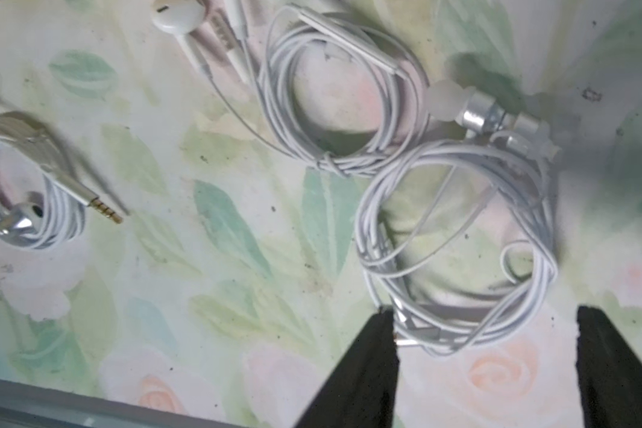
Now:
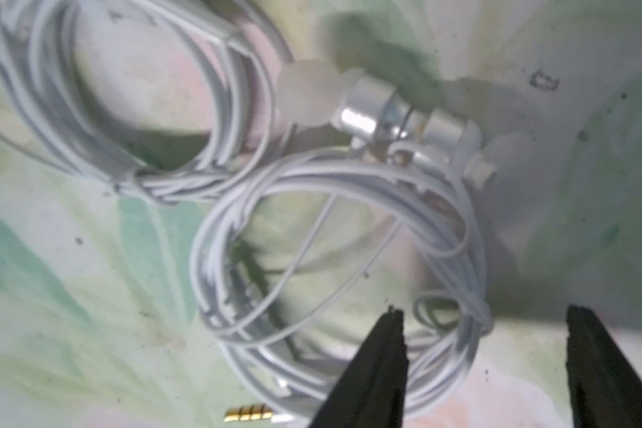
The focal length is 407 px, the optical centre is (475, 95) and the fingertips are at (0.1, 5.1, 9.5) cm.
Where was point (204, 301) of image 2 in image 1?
[361, 245]
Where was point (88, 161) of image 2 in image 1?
[302, 147]
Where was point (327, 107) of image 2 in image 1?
[456, 109]
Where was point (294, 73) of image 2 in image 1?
[435, 89]
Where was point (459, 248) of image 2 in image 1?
[535, 209]
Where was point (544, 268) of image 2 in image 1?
[596, 230]
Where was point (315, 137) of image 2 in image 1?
[441, 132]
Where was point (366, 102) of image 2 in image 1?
[478, 107]
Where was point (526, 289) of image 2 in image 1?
[582, 247]
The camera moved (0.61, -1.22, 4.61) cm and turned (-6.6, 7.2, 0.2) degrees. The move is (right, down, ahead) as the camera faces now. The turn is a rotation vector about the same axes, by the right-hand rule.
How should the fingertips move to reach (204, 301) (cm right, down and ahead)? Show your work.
In image 1: (361, 245)
Lens distortion: small
Corrected for the turn = (361, 245) rotated by (6.6, -7.2, -0.2) degrees = (309, 199)
Shift in x = 309 - 204 = 105 px
Pixels from centre = 309 - 475 = -166 px
Depth = (focal length * move right - pixels from centre * move ahead) / shift = (407 * 0.61 - (-166) * 4.61) / 105 = (248.27 - (-765.26)) / 105 = 1013.53 / 105 = 9.7 cm
Right of the camera ≈ -6.5 cm
Down from the camera ≈ 4.6 cm
From the fingertips = (right, down, depth) - fingertips = (-6.5, 4.6, 9.7) - (0.1, 5.1, 9.5) = (-6.6, -0.5, 0.2) cm
Is that point where the fingertips would close? no
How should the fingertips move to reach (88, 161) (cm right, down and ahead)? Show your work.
In image 1: (302, 147)
Lens distortion: small
Corrected for the turn = (302, 147) rotated by (6.6, -7.2, -0.2) degrees = (240, 102)
Shift in x = 240 - 88 = 152 px
Pixels from centre = 240 - 475 = -235 px
Depth = (focal length * move right - pixels from centre * move ahead) / shift = (407 * 0.61 - (-235) * 4.61) / 152 = (248.27 - (-1083.35)) / 152 = 1331.62 / 152 = 8.8 cm
Right of the camera = (x - centre x) * depth / focal length = (88 - 475) * 8.8 / 407 = -8.4 cm
Down from the camera = (y - centre y) * depth / focal length = (161 - 95) * 8.8 / 407 = 1.4 cm
From the fingertips = (right, down, depth) - fingertips = (-8.4, 1.4, 8.8) - (0.1, 5.1, 9.5) = (-8.5, -3.7, -0.7) cm
Is that point where the fingertips would close? no
